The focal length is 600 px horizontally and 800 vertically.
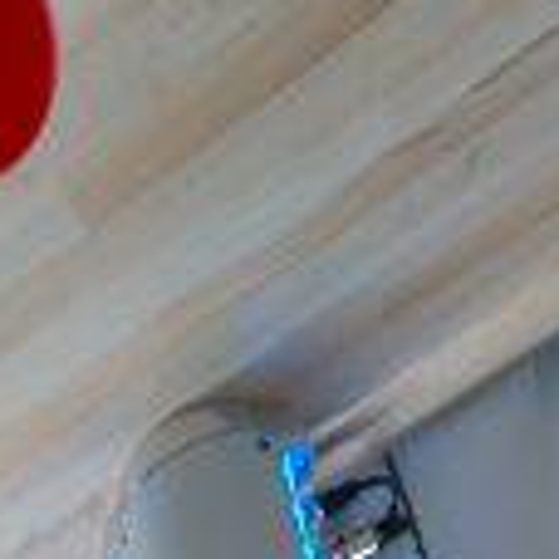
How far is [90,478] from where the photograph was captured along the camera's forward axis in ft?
1.54

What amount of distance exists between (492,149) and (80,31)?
27.1 cm

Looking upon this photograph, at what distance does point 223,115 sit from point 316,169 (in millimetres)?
70

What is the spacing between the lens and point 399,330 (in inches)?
19.63

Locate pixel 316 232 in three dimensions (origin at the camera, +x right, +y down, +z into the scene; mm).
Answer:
(24, -23, 397)

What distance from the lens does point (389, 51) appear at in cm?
33.6

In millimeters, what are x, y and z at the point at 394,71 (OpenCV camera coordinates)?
(65, -88, 345)

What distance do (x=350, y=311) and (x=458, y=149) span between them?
0.12m

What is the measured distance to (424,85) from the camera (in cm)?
35.8

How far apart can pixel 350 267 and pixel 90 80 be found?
0.21 m

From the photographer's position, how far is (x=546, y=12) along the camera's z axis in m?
0.36

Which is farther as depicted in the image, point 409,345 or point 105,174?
point 409,345

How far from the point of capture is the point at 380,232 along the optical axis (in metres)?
0.42

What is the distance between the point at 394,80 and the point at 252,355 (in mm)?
181

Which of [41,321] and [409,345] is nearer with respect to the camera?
[41,321]

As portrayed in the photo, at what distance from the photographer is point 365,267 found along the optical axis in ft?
1.43

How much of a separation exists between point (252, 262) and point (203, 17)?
135mm

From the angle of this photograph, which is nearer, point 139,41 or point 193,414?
point 139,41

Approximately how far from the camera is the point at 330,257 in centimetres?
41.6

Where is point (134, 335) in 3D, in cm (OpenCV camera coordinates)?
(-9.4, 2.8, 39.3)

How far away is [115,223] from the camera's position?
339 mm
